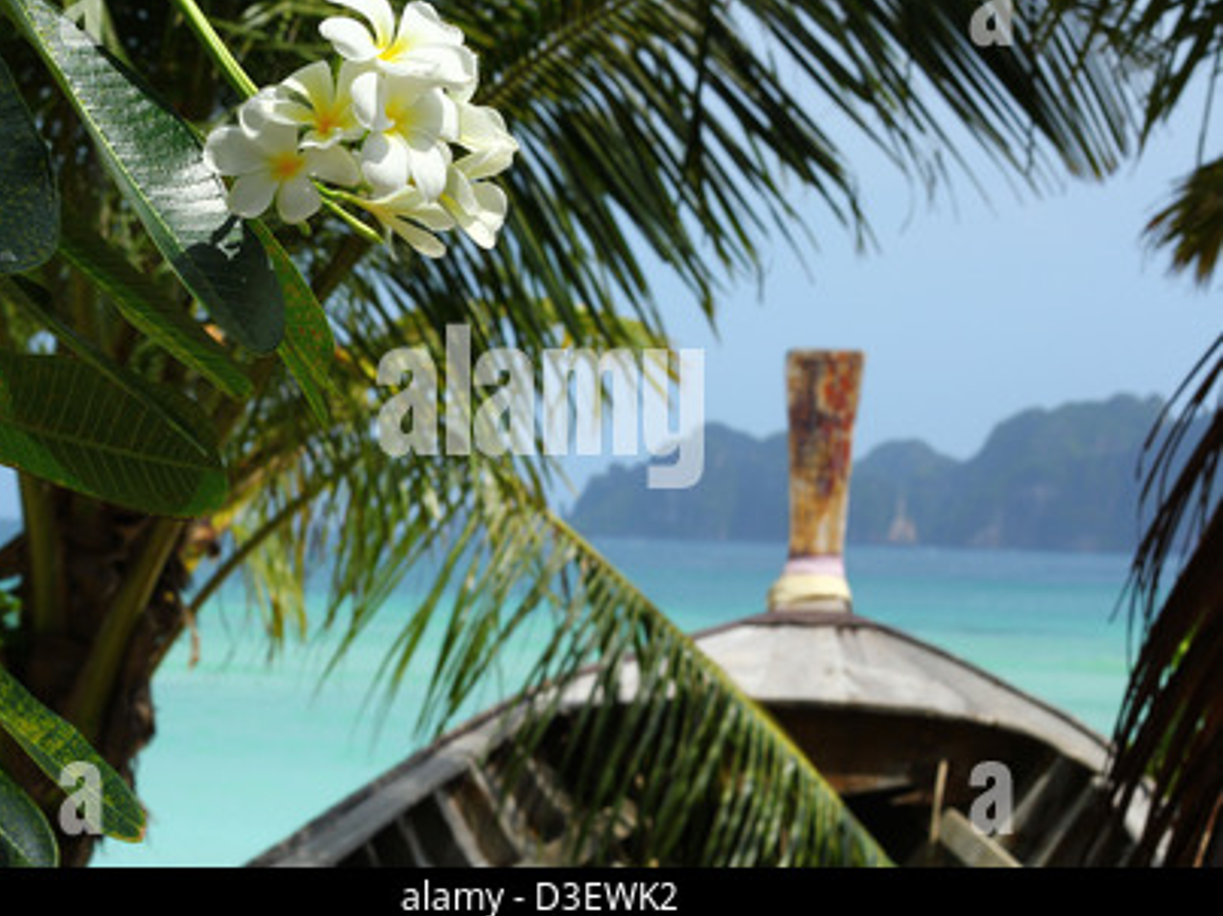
Could you estimate how far the tree trunk is from the camera?
Answer: approx. 4.0 m
What distance separates the point at column 1215, row 550 from the camera?
Answer: approx. 3.1 m
Please tell me the depth of the point at column 511, row 362 as seen from the camera.
Answer: approx. 4.0 m
